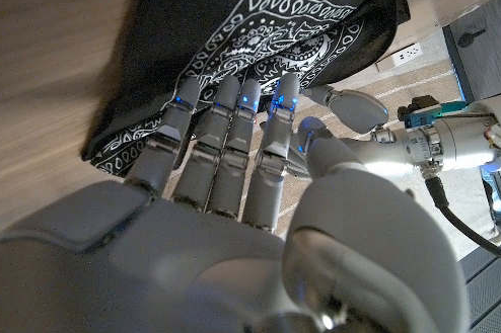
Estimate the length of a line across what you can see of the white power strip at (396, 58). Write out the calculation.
True size ≈ 16.6 cm
Edges: (377, 68), (419, 48)
Size in pixels = √((419 - 377)² + (68 - 48)²) = 47 px
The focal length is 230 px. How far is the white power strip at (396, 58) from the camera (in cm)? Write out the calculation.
Depth = focal length × true size / size in pixels = 230 × 16.6 / 47 = 81.2 cm
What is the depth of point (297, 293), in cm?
5.4
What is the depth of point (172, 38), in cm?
11.9
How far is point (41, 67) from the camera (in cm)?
9.5
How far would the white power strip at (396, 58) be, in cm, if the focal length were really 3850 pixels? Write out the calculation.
Depth = focal length × true size / size in pixels = 3850 × 16.6 / 47 = 1359.8 cm
